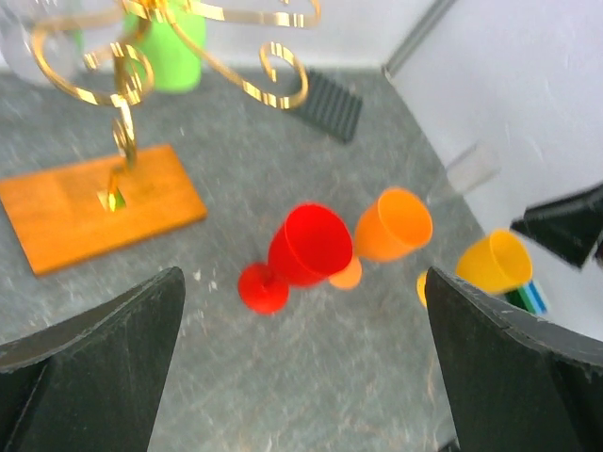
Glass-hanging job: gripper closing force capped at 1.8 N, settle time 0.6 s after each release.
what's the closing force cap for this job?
The gripper closing force is capped at 1.8 N.
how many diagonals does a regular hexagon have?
A regular hexagon has 9 diagonals.
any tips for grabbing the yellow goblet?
Close gently on it and keep clear of the black gripper beside it so it doesn't get knocked or rolled.
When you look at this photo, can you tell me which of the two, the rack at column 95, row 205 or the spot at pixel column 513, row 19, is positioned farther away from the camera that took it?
The spot at pixel column 513, row 19
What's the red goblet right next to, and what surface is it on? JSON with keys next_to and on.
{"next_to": "orange goblet", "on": "grey tabletop"}
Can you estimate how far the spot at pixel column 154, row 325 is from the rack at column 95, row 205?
Roughly 43.5 cm
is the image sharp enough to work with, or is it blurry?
It's a bit soft and low-res, but the main objects are still easy to make out.
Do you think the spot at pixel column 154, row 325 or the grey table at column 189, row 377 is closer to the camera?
The spot at pixel column 154, row 325
